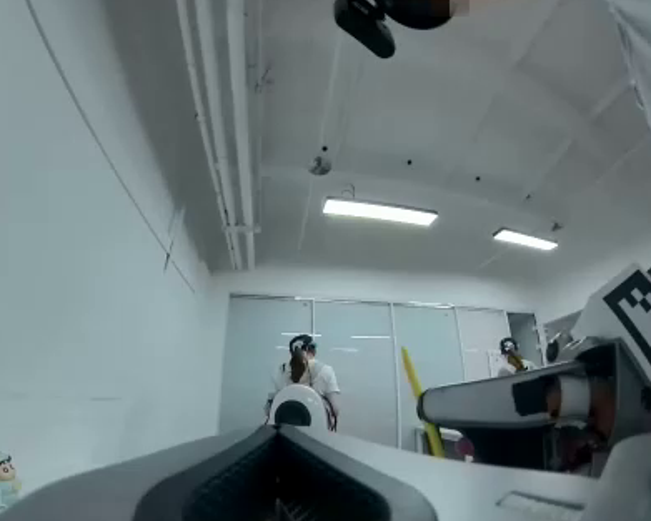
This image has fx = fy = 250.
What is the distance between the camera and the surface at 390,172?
about 322.3 cm
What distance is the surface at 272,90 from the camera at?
about 231.0 cm
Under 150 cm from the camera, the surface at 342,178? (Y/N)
N
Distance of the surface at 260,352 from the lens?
about 270.5 cm
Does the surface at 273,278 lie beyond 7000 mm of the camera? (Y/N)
N
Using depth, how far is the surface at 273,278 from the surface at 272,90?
about 217.9 cm
